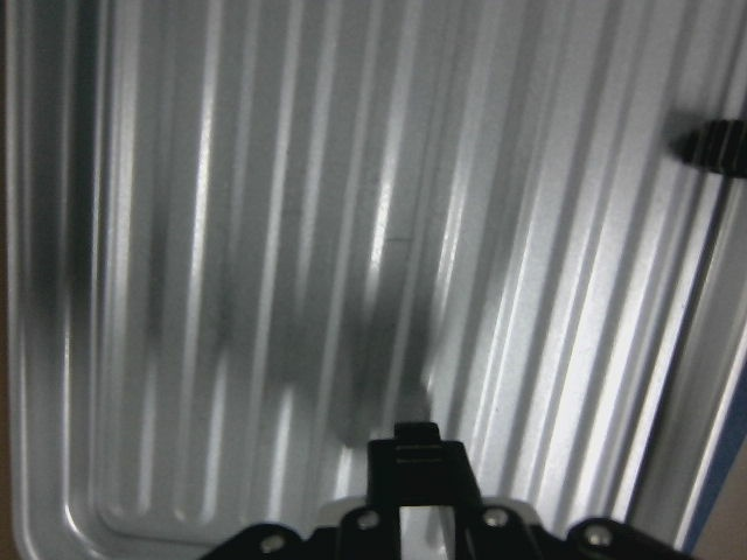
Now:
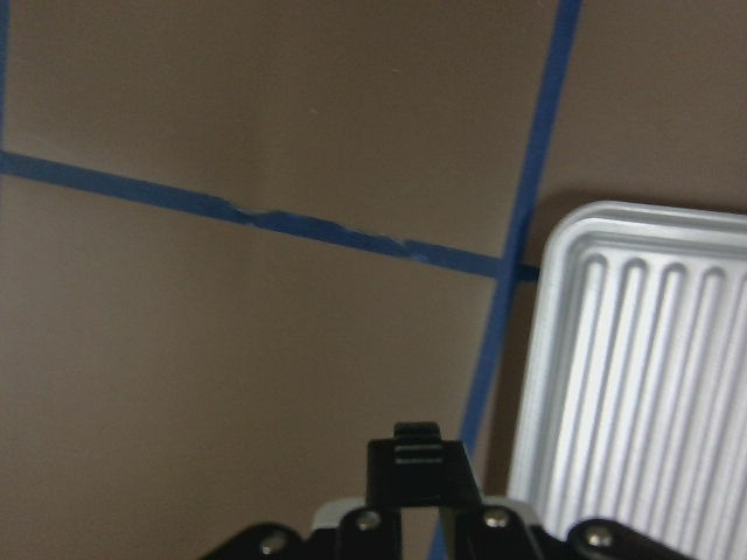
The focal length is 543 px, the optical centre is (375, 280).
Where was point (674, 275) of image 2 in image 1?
out of view
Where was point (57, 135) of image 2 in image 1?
out of view
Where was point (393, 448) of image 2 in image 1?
on the gripper
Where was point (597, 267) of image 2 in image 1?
out of view
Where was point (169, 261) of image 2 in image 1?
out of view
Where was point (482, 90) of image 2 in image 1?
out of view
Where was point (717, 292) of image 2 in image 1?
out of view
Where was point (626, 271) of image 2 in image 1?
out of view
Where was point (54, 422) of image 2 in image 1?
out of view
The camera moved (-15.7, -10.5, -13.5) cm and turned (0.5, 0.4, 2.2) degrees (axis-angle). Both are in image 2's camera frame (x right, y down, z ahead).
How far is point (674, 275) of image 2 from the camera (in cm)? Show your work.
In image 1: out of view, so can't triangulate
Depth ~ 26.7 cm
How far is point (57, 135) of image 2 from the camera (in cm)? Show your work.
In image 1: out of view, so can't triangulate
Depth ~ 24.4 cm
